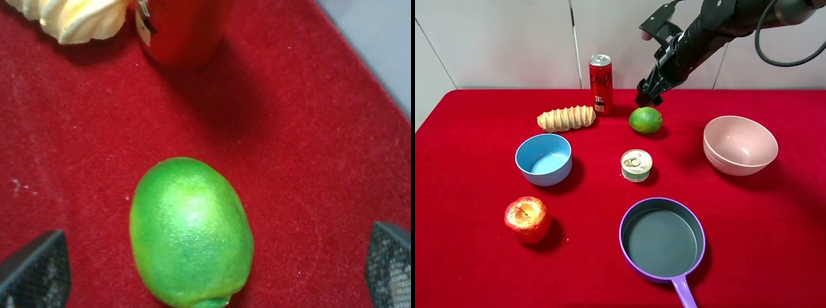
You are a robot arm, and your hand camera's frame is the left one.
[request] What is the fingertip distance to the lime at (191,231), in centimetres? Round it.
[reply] 6
